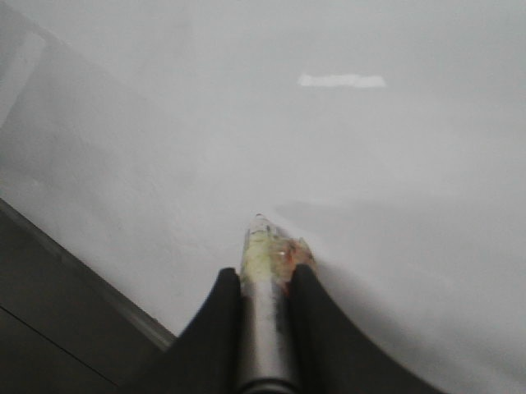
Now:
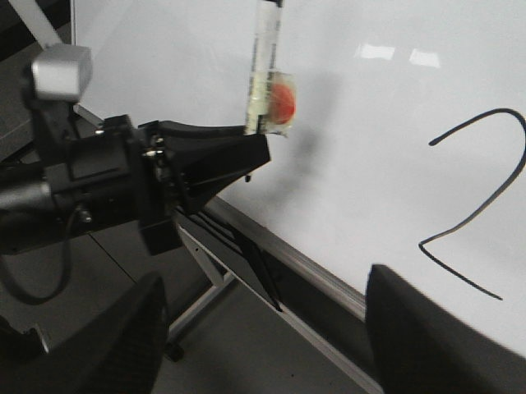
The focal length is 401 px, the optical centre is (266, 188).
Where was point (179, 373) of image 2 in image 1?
out of view
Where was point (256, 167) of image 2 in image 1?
moved
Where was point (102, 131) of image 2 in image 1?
moved
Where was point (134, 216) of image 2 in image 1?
moved
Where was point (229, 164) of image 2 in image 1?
moved
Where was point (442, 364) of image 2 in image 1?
on the gripper
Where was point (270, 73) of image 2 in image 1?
moved
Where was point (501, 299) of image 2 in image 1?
out of view
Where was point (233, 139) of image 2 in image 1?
moved
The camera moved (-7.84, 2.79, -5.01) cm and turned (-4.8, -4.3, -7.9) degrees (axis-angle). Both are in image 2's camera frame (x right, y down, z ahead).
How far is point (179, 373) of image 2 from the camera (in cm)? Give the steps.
Match in image 1: out of view, so can't triangulate
Depth ≈ 138.3 cm
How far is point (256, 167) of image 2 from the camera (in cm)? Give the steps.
Match in image 1: it moved, so can't triangulate
Depth ≈ 28.7 cm
